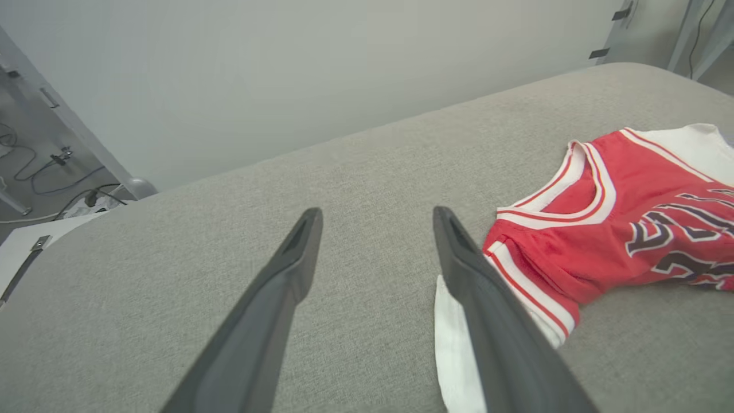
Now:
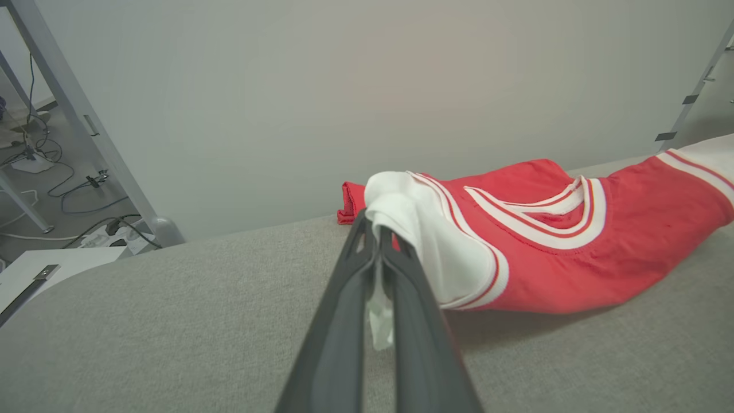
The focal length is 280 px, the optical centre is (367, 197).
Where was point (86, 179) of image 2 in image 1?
[50, 158]
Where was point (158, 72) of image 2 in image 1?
[101, 36]
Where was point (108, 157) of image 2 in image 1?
[72, 126]
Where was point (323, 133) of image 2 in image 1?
[273, 79]
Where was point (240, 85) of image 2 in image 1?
[183, 40]
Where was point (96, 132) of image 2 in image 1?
[55, 103]
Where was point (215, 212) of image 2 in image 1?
[186, 167]
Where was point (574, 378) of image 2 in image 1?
hidden
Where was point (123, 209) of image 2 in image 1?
[96, 181]
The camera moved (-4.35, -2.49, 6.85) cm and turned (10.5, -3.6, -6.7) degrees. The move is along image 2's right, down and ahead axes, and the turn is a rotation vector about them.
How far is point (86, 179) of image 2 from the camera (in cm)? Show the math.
In image 1: (50, 158)
Lens distortion: too large to triangulate
Depth by eye ~ 120.2 cm
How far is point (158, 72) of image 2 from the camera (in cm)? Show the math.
In image 1: (101, 36)
Lens distortion: too large to triangulate
Depth by eye ~ 39.5 cm
